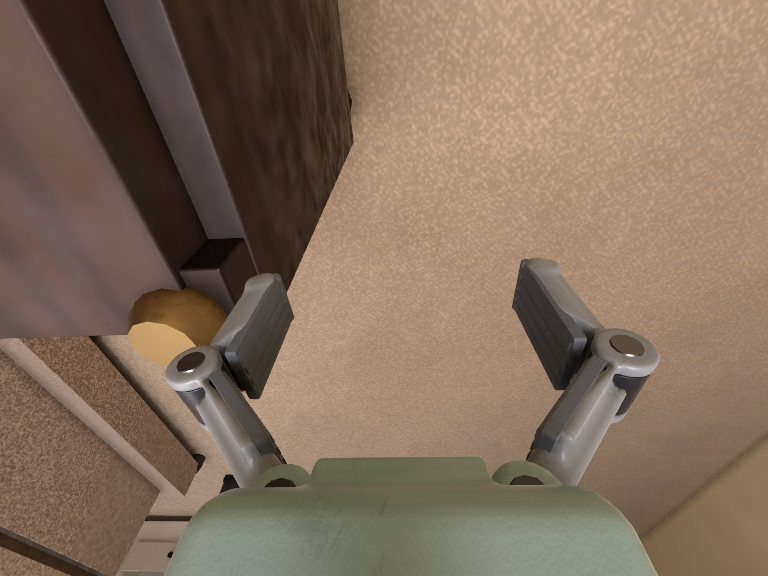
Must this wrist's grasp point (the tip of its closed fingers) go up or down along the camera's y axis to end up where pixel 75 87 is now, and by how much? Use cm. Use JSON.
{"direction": "up", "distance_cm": 7.6}

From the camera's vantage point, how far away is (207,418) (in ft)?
0.288

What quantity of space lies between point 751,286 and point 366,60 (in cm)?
146.2

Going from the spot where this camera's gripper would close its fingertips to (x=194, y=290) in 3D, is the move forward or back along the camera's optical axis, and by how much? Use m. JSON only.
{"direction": "forward", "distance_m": 0.042}

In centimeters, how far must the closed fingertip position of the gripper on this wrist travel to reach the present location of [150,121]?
14.7

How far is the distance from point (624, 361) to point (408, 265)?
40.04 inches

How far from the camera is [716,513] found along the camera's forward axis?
1.942m

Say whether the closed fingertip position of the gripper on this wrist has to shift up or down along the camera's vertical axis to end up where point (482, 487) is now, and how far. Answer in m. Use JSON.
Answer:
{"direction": "down", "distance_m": 0.032}

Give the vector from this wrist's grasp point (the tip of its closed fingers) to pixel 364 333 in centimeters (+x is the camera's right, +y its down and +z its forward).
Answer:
(-8.5, 18.4, 115.7)

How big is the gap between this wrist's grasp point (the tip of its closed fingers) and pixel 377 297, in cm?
104.5

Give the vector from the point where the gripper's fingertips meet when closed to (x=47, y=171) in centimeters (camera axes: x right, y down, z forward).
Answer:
(-15.1, -5.0, 0.1)

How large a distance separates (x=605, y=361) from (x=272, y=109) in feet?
0.880

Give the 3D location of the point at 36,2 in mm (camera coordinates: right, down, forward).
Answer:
(-118, -97, 108)

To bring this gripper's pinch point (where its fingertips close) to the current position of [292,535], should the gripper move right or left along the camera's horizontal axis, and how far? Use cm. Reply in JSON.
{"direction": "left", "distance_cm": 2.0}

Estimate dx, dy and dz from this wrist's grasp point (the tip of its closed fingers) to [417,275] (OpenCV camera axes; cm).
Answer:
(11.1, -4.4, 98.1)

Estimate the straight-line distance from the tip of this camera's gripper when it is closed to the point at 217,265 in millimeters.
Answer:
104

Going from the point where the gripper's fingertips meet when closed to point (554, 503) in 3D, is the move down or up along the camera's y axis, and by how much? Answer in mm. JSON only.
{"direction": "down", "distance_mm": 32}

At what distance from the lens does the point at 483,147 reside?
0.863 metres

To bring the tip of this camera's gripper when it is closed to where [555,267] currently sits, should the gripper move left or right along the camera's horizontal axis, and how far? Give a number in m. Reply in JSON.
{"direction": "right", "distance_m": 0.056}

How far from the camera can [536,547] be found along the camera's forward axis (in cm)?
4.3
